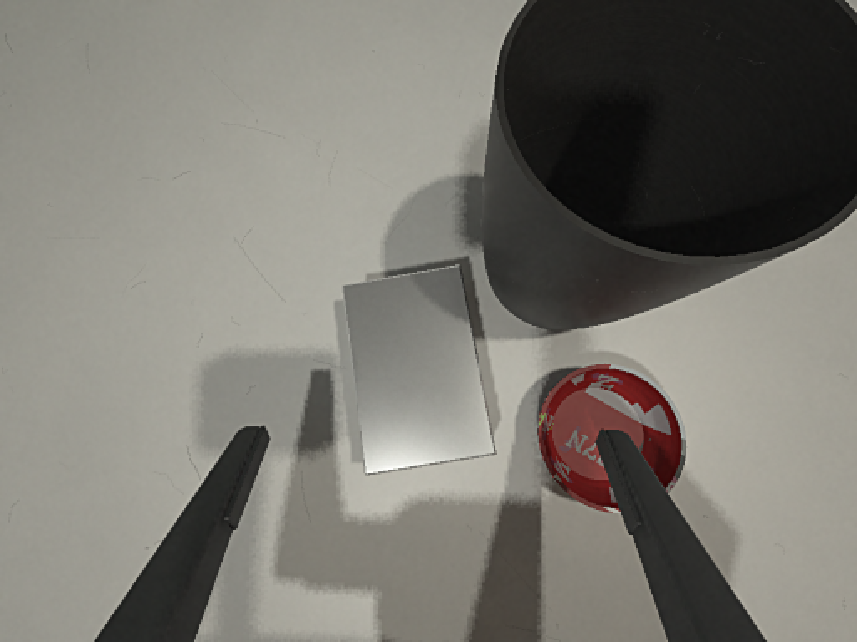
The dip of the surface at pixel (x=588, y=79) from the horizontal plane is 88 deg.
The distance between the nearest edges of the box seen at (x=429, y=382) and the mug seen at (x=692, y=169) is 1 cm.
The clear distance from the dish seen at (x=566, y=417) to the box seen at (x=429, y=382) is 2 cm.
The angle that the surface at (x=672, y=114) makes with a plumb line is 2 deg.
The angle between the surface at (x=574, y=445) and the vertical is 90 deg.
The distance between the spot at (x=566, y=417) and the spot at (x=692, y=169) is 10 cm.
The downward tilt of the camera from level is 78 deg.
